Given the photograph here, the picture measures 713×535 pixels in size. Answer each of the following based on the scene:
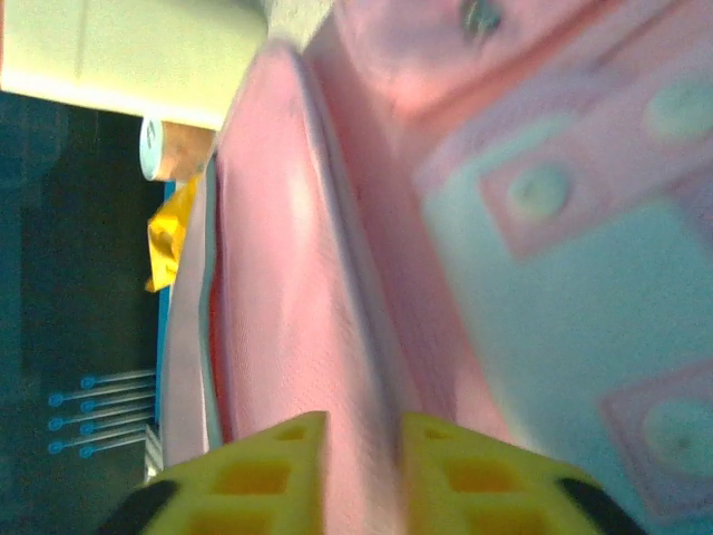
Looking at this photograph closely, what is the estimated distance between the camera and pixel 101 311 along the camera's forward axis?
635 mm

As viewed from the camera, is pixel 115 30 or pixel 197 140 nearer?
pixel 115 30

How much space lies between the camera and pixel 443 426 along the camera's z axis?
81 mm

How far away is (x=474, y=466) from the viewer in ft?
0.232

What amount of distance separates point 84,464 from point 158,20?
635 millimetres

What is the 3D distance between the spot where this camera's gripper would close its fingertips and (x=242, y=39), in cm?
41.8

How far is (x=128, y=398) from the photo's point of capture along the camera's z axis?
0.683m

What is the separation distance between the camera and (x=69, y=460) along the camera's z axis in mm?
642

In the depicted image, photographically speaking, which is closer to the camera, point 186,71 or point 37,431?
point 186,71

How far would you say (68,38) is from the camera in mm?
328

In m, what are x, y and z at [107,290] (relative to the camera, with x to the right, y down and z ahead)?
(-0.367, 0.027, 0.634)

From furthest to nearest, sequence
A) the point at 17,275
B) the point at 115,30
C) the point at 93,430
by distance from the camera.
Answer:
the point at 93,430 → the point at 17,275 → the point at 115,30

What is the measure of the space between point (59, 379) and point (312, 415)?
0.683 meters

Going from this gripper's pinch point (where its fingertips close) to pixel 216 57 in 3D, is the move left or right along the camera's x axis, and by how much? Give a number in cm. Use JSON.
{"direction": "left", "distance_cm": 13.2}

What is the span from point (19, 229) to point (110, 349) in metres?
0.208

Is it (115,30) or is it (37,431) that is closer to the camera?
(115,30)

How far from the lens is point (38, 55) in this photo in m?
0.323

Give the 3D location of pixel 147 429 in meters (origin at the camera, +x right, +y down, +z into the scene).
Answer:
(-0.344, 0.258, 0.708)

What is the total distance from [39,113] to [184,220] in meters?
0.275

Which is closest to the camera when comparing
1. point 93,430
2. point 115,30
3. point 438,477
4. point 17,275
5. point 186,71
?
point 438,477

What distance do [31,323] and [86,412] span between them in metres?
0.159

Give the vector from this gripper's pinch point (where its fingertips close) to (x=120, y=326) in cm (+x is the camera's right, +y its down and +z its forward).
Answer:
(-36.1, 4.7, 56.4)

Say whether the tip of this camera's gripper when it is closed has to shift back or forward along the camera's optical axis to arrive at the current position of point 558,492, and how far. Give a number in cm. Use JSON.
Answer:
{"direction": "back", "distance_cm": 3.4}

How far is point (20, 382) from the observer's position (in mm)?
584

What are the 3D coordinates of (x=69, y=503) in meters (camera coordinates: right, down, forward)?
(-0.435, 0.349, 0.651)

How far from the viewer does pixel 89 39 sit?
0.336m

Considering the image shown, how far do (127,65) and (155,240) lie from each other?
190 mm
